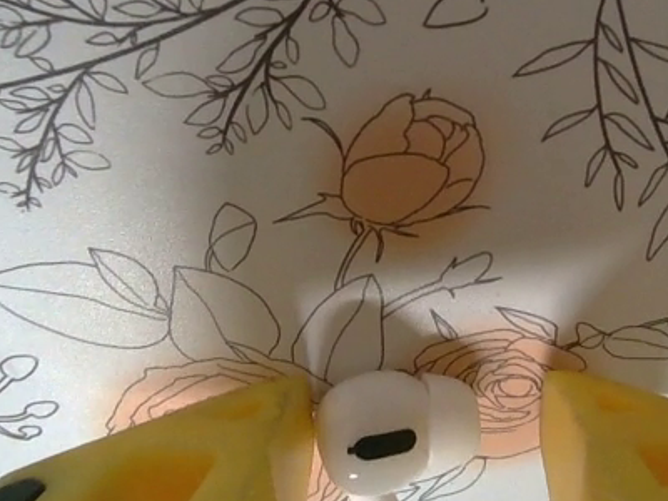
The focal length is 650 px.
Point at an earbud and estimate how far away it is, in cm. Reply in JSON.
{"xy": [393, 430], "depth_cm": 8.8}
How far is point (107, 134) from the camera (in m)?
0.077
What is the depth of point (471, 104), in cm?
7.5
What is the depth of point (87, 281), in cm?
8.6
